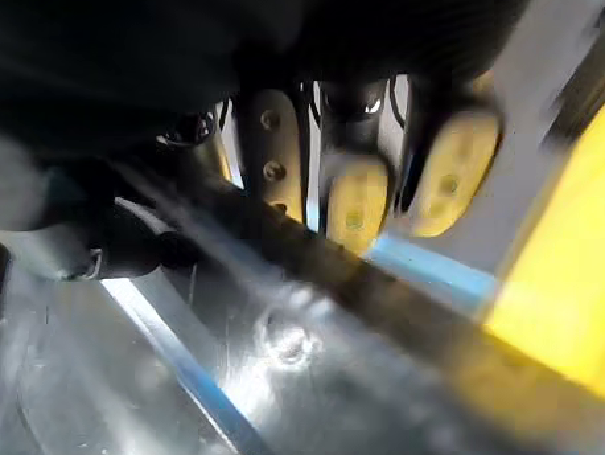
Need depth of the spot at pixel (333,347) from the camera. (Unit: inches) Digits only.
3.9
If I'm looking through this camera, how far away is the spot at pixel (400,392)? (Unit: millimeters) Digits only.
89
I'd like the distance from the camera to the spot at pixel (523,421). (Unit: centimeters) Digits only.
7.7
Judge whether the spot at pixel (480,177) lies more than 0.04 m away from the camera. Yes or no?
Yes.
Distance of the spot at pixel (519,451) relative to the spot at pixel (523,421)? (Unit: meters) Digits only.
0.020
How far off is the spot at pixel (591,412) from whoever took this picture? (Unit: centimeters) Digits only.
6.2
